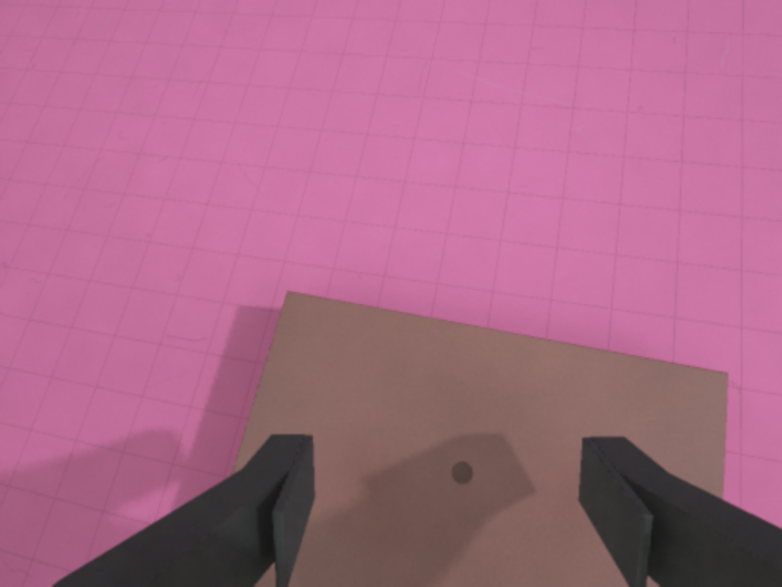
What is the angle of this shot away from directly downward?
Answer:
~20 degrees
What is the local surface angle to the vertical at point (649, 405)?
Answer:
~90 degrees
